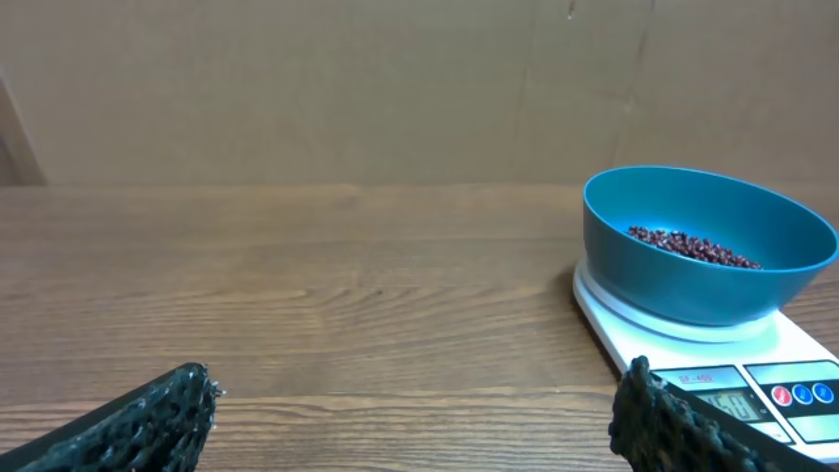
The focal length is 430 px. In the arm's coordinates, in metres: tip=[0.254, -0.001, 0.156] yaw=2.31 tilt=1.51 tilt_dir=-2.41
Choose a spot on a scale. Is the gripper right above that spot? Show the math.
Scale: pixel (753, 366)
Going straight down, the gripper lands: below the image
Error right in the image ≈ 0.235 m
Error up in the image ≈ 0.143 m
Image right, in the arm's axes = (cos(yaw), sin(yaw)) = (cos(2.31), sin(2.31)) = (-0.674, 0.739)
Image up, in the arm's axes = (-sin(yaw), cos(yaw)) = (-0.739, -0.674)
Move = error right × image right + error up × image up = 0.235 × (-0.674, 0.739) + 0.143 × (-0.739, -0.674) = (-0.264, 0.077) m
Target = tip + move = (0.254, -0.001) + (-0.264, 0.077) = (-0.010, 0.076) m
Distance to move = √((-0.264)² + 0.077²) = 0.275 m
Lined up (within 0.02 m)? 0.275 ≥ 0.02, so no
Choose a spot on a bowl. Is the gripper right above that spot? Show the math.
Bowl: pixel (703, 203)
Going straight down, the gripper lands: below the image
Error right in the image ≈ 0.259 m
Error up in the image ≈ 0.283 m
Image right, in the arm's axes = (cos(yaw), sin(yaw)) = (cos(2.31), sin(2.31)) = (-0.674, 0.739)
Image up, in the arm's axes = (-sin(yaw), cos(yaw)) = (-0.739, -0.674)
Move = error right × image right + error up × image up = 0.259 × (-0.674, 0.739) + 0.283 × (-0.739, -0.674) = (-0.384, 0.001) m
Target = tip + move = (0.254, -0.001) + (-0.384, 0.001) = (-0.130, 0.000) m
Distance to move = √((-0.384)² + 0.001²) = 0.384 m
Lined up (within 0.02 m)? 0.384 ≥ 0.02, so no
